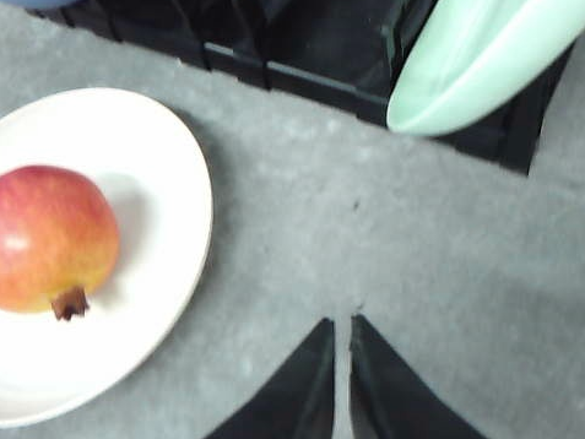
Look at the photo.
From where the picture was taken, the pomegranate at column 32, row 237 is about 27.8 centimetres away.
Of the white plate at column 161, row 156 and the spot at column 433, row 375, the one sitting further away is the white plate at column 161, row 156.
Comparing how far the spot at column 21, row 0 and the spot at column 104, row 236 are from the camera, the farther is the spot at column 21, row 0.
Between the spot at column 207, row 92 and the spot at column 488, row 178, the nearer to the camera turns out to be the spot at column 488, row 178.
